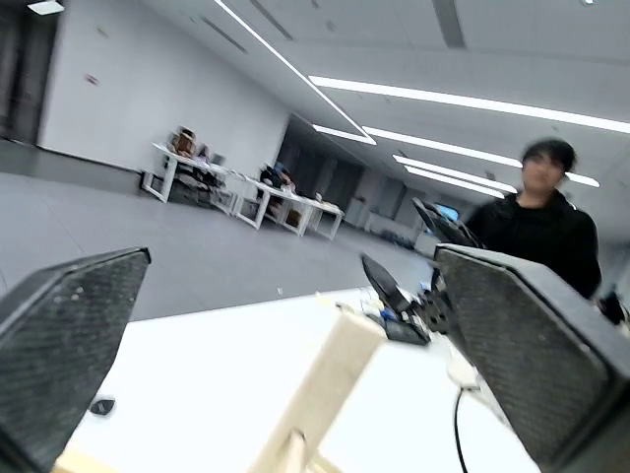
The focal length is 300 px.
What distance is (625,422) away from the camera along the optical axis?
4.3 centimetres

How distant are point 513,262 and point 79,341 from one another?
0.326 feet

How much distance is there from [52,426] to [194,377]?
43.0 centimetres

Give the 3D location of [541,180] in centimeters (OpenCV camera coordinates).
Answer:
(90.7, -25.7, 117.0)

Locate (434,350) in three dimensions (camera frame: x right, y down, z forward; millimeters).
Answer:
(401, 335, 964)

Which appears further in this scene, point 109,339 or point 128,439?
point 128,439

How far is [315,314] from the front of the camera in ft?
2.81

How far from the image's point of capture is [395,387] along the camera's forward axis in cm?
63.6

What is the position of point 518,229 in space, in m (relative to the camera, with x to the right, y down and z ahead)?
(0.852, -0.072, 1.225)

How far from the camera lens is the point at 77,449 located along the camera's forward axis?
0.29 meters

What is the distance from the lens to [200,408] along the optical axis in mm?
394

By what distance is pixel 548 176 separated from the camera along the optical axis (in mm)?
1155

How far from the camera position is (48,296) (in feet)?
0.18

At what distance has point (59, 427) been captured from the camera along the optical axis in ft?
0.20

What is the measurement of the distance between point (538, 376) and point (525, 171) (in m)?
1.46

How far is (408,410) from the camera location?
573mm

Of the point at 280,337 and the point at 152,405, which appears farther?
the point at 280,337

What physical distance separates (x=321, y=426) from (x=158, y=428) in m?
0.20

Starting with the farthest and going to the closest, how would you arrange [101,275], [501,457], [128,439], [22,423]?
[501,457] → [128,439] → [101,275] → [22,423]

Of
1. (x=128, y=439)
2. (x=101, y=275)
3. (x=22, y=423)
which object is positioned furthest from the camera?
(x=128, y=439)

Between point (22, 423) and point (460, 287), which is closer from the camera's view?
point (22, 423)

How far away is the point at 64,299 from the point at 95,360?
2.2cm

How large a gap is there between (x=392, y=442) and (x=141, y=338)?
43.1 centimetres
